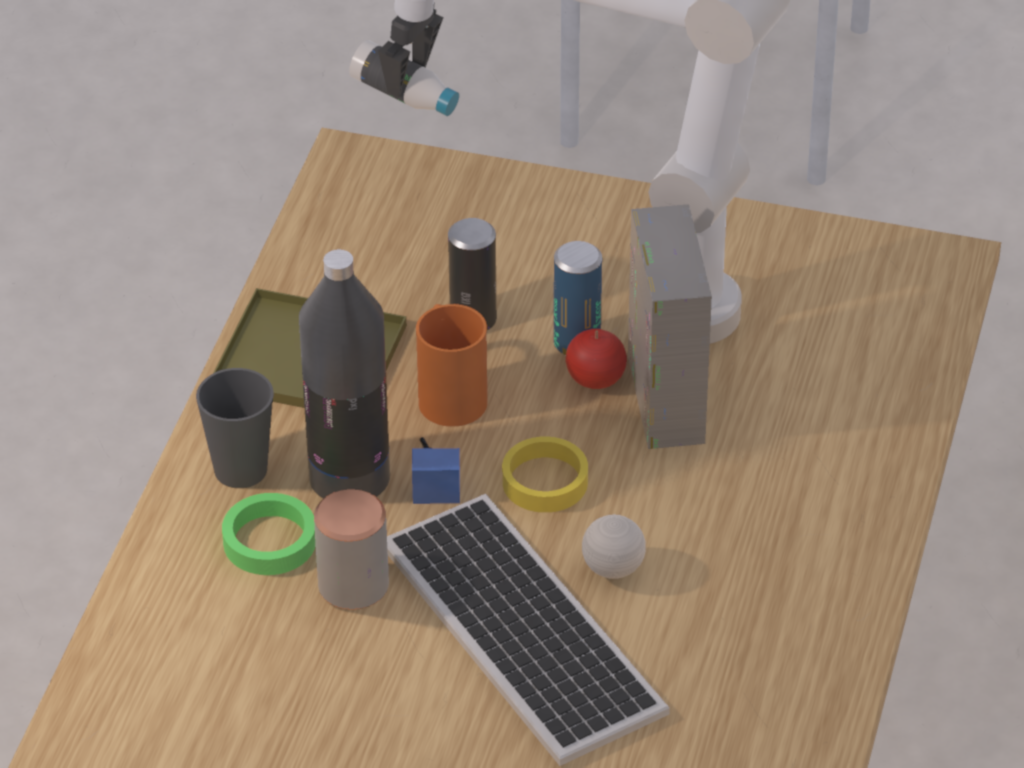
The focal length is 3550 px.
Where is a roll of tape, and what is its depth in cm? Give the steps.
Position in the image: (272, 558)
Edges: (222, 534), (314, 534)
Apparent size = 314 − 222 = 92 px
Real size ≈ 9.7 cm
Distance from the camera = focal length × real size / apparent size = 3550 × 9.7 / 92 = 374.3 cm
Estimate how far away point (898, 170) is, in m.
5.327
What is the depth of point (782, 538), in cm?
375.7
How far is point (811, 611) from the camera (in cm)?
368.0
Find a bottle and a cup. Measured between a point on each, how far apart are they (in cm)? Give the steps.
Bottle: pixel (344, 383), depth ≈ 367.5 cm
Cup: pixel (237, 424), depth ≈ 373.5 cm
Offset in the image plane ≈ 12.3 cm
Depth offset = 373.5 − 367.5 = 6.0 cm
Straight-line distance = √(offset in the image plane² + depth offset²) = √(12.3² + 6.0²) = 13.7 cm
